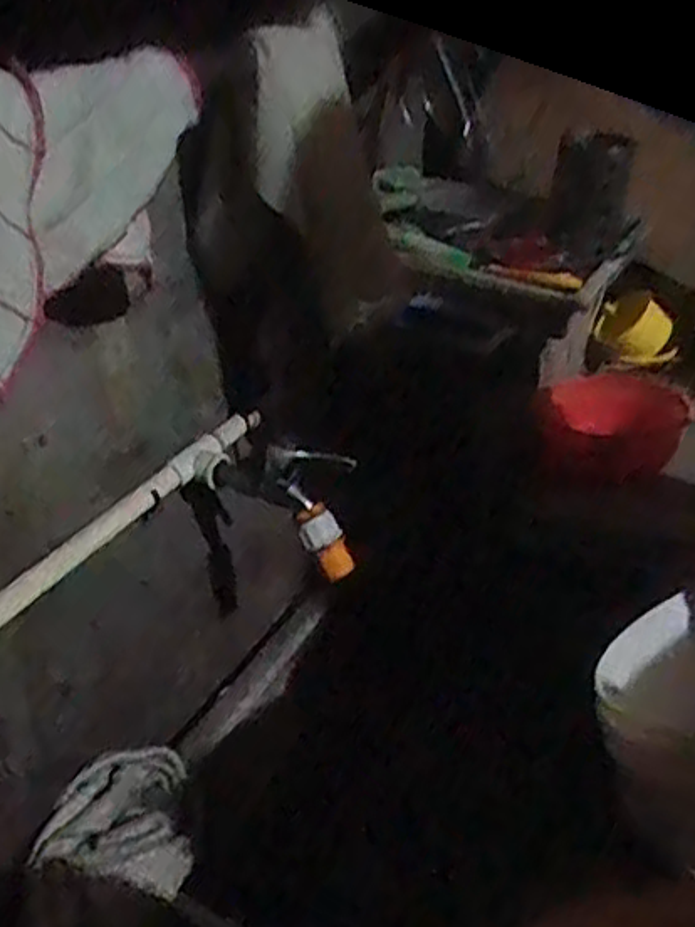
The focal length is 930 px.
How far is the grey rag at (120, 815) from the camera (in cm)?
73.4
